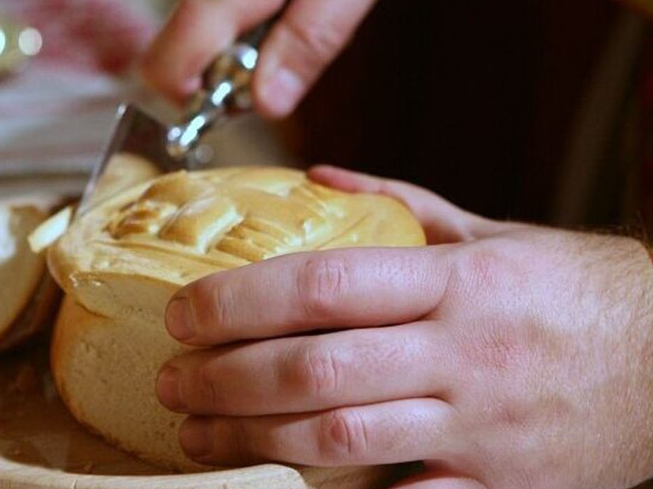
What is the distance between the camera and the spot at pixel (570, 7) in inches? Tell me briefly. Roughly 42.0 inches.
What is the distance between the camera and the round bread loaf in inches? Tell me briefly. Roughly 25.1 inches.
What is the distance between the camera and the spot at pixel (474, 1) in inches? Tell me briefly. Roughly 45.8 inches.
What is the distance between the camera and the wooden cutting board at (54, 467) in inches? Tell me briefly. Roughly 25.5 inches.
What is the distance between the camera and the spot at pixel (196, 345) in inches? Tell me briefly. Roughly 24.3 inches.
